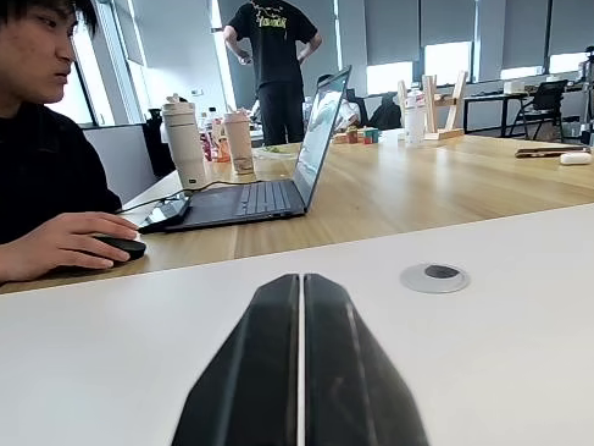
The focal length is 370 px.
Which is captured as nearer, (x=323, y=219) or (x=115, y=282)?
(x=115, y=282)

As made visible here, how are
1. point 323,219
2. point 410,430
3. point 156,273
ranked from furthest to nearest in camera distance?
point 323,219
point 156,273
point 410,430

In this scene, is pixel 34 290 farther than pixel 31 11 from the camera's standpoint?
No

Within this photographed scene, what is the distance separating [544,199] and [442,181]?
175 mm

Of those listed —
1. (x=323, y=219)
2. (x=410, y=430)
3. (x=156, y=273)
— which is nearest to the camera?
(x=410, y=430)

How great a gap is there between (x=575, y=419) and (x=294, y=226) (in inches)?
14.78

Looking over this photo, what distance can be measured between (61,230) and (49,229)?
0.016 meters

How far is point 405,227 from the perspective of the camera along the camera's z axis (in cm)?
44.9

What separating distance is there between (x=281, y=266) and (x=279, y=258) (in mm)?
24

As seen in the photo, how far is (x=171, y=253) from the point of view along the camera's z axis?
454 millimetres

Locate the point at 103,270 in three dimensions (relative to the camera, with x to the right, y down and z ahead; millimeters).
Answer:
(-228, 56, 426)

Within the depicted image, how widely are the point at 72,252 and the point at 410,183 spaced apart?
0.533 metres

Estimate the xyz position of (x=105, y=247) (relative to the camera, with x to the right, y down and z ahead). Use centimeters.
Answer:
(-22.7, 2.9, 43.3)

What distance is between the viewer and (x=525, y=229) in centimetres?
38.5

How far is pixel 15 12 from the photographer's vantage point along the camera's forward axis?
508 mm

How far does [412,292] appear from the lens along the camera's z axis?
291 millimetres

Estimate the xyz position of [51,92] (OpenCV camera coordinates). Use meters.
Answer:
(-0.378, -0.200, 0.577)

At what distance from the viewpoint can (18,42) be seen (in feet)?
1.708

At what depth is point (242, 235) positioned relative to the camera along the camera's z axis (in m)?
0.499

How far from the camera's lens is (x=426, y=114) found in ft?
3.642

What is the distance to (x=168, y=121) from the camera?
0.777m

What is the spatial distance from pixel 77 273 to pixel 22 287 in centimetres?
5.5
